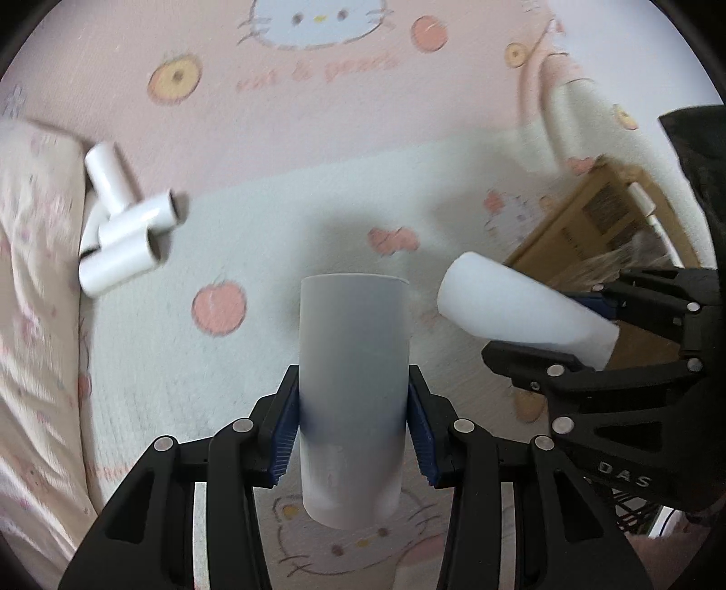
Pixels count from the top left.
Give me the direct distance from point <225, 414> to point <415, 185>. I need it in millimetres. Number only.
336
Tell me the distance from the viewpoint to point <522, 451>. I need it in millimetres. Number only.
65
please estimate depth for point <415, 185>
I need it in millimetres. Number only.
337
